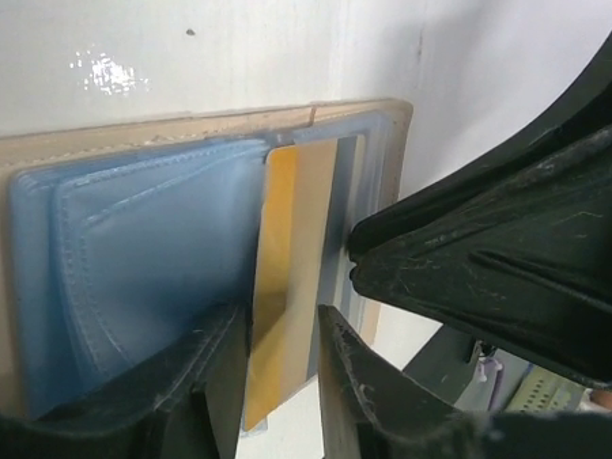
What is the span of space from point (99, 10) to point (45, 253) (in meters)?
0.045

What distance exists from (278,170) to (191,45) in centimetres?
4.1

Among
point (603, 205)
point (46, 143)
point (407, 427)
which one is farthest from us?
point (603, 205)

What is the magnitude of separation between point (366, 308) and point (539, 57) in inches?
7.59

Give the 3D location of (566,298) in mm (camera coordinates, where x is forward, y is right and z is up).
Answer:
(155, 76, -20)

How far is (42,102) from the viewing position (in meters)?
0.091

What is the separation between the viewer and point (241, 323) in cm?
13.9

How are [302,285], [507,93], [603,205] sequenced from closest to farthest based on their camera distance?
1. [603,205]
2. [302,285]
3. [507,93]

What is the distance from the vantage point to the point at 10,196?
0.090 meters

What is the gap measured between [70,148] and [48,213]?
0.042 ft

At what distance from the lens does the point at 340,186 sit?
173 mm

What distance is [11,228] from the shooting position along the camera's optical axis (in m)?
0.092

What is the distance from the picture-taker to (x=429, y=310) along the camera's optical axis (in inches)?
6.40

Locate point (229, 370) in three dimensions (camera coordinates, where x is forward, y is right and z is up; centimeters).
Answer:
(12.2, -1.8, -3.3)

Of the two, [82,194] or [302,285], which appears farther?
[302,285]

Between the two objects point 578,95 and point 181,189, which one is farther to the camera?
point 578,95

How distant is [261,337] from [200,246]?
1.60 inches

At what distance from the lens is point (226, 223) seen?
0.134 meters

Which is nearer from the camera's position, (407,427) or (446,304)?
(407,427)

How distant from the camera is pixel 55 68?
0.090 meters

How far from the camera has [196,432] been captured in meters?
0.086

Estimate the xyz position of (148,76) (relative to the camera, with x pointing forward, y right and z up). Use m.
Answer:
(0.106, -0.031, 0.030)

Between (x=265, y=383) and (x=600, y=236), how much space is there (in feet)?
0.352
